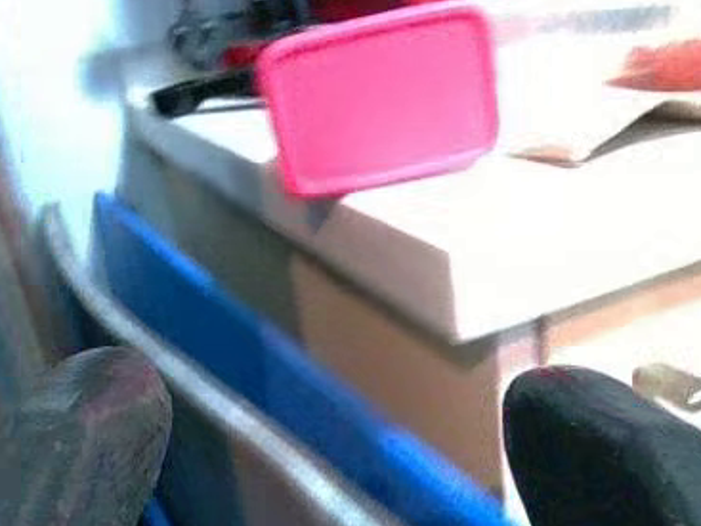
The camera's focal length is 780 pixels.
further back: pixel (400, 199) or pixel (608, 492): Pixel (400, 199)
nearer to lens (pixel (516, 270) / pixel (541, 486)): Pixel (541, 486)
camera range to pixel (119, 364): 9.0 centimeters
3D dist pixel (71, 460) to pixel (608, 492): 5.1 centimeters
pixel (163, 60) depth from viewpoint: 80.0 centimeters
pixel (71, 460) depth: 6.6 centimeters
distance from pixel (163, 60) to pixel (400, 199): 56.1 centimeters
